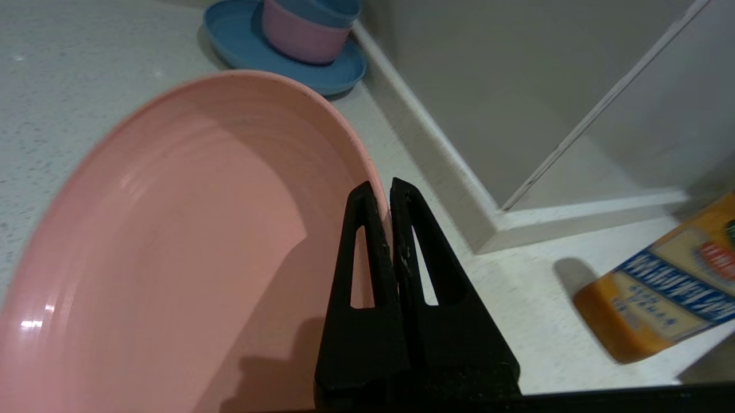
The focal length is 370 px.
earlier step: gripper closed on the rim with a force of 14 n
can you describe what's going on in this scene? a black two-fingered gripper has hold of the edge of a pink plate over a pale speckled counter. behind it there's some blue and pink dishware stacked near a grey wall, and an orange container with a label is off to the right.
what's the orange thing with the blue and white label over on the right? it looks like a bottle or container of some packaged product, lying or standing at a tilt in the view.
please estimate depth for point (244, 183) 178 mm
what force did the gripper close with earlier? it closed with a force of 14 n.
I want to know how far the pink plate at (172, 241) is from the camera. 182 mm
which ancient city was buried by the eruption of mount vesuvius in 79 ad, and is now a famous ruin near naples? that was pompeii, the roman city buried under ash and pumice.
Camera distance of point (321, 222)? 156 mm
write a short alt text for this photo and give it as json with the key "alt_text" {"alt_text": "a black gripper holding the rim of a pink plate above a pale speckled countertop"}
